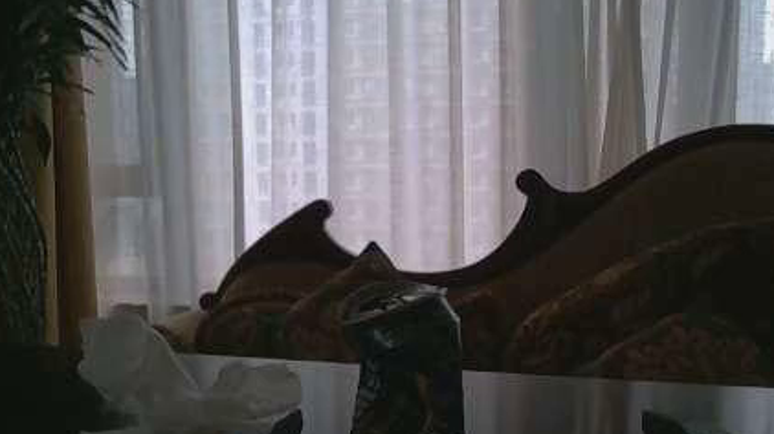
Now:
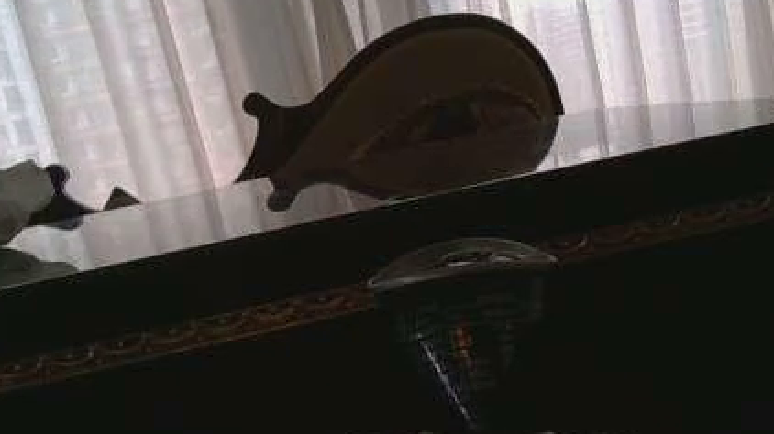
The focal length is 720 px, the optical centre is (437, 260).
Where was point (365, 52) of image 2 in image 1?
[656, 152]
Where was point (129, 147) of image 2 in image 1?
[394, 186]
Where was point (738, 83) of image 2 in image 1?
out of view
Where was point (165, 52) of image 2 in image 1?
[451, 107]
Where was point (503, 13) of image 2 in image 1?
out of view
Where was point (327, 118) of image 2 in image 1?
[601, 214]
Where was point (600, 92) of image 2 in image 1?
out of view
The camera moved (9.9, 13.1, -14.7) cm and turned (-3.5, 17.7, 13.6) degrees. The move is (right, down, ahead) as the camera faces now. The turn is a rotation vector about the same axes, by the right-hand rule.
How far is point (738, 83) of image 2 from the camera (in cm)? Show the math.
Same point in image 1: out of view, so can't triangulate
Estimated depth ≈ 259.8 cm
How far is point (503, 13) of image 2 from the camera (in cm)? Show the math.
Same point in image 1: out of view, so can't triangulate
Estimated depth ≈ 246.3 cm
